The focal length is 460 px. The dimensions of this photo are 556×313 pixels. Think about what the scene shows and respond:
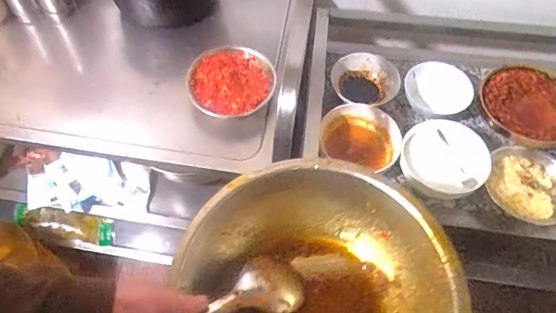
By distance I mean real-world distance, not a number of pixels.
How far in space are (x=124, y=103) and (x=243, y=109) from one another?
0.365 meters

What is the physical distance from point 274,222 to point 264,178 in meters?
0.060

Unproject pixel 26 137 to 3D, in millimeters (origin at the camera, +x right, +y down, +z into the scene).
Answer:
(-414, -30, 725)

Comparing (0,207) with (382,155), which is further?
(0,207)

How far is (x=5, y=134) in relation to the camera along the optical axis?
0.727 m

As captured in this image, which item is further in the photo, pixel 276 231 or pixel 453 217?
pixel 453 217

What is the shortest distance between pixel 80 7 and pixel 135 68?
0.509 ft

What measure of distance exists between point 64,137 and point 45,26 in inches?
11.32

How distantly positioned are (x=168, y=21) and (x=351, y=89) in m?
0.387

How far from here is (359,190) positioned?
1.830 ft

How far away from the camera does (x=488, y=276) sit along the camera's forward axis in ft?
3.440

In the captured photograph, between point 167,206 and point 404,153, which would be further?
point 167,206

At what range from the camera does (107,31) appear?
853 mm

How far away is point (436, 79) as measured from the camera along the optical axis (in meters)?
0.917

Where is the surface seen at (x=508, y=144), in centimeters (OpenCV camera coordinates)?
(41.6, -2.4, 86.3)

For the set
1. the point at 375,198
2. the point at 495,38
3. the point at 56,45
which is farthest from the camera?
the point at 495,38

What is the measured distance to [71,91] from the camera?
95.5 centimetres

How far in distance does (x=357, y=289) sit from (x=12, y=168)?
79.2cm

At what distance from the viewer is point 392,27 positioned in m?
0.978

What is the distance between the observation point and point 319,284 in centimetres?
56.6

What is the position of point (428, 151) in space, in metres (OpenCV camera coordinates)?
(0.263, -0.009, 0.827)

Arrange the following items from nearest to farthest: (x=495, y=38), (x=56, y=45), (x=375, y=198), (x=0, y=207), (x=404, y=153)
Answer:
1. (x=375, y=198)
2. (x=404, y=153)
3. (x=56, y=45)
4. (x=495, y=38)
5. (x=0, y=207)

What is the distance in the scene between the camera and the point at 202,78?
0.759m
